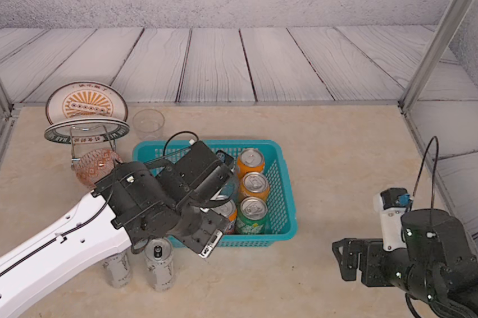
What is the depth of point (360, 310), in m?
0.857
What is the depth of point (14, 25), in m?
1.072
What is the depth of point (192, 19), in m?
1.059
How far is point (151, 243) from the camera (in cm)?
79.8
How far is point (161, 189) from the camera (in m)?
0.480
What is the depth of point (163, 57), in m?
1.139
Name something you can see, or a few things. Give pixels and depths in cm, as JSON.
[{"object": "green soda can", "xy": [253, 213], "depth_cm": 87.5}, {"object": "metal wire plate rack", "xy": [107, 139], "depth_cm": 107.3}, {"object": "upright plate with sunburst", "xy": [77, 99], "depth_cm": 103.1}, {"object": "clear drinking glass", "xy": [149, 123], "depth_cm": 113.5}, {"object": "green rimmed flat plate", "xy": [85, 130], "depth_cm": 99.7}]
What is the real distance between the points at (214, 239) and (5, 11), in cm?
78.5
